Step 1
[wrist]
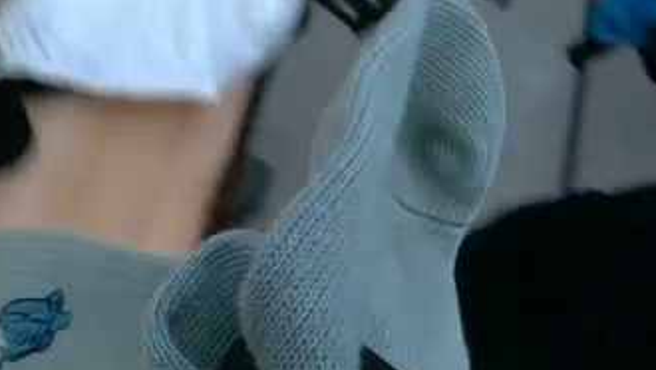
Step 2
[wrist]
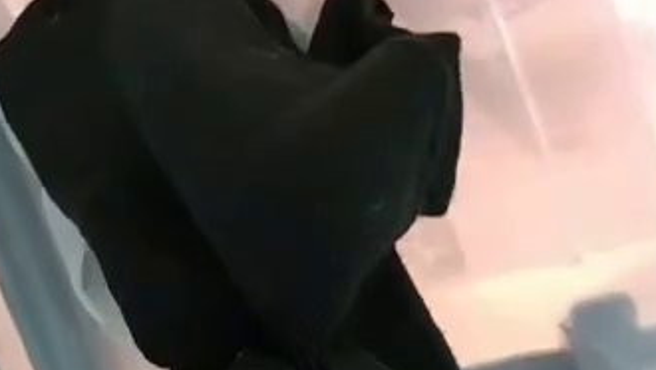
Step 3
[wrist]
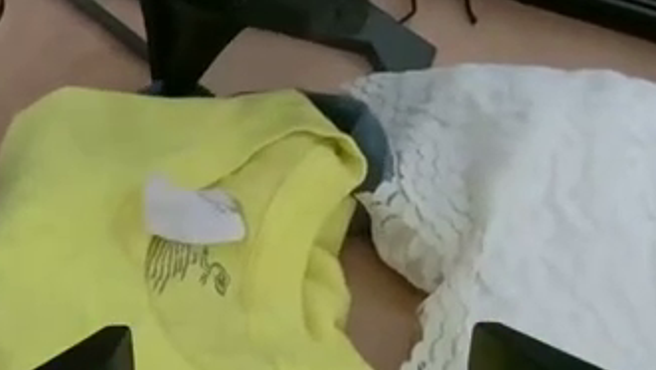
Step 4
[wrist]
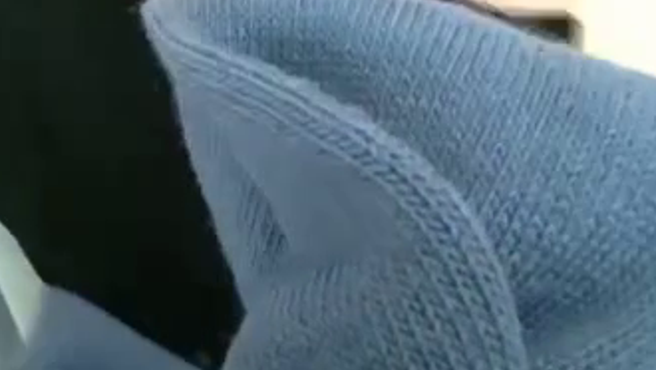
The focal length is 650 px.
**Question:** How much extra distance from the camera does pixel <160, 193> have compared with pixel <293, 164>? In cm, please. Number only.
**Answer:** 13.7

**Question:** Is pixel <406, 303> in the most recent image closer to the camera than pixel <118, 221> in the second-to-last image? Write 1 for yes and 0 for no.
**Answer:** 1

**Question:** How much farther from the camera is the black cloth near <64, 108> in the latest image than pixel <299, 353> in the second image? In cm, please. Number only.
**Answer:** 11.0

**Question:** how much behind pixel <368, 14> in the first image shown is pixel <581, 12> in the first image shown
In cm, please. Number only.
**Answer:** 206.9

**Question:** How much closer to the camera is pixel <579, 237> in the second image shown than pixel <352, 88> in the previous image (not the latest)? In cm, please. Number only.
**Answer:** 10.1

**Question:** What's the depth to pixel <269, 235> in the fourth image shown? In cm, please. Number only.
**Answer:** 8.2

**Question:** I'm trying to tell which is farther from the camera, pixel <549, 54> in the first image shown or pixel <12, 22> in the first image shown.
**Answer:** pixel <549, 54> in the first image shown

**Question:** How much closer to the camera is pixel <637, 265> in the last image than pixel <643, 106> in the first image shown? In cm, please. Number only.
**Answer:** 317.3

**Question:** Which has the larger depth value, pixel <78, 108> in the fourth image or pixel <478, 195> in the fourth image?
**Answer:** pixel <78, 108> in the fourth image

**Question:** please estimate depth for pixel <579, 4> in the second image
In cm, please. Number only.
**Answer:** 28.3

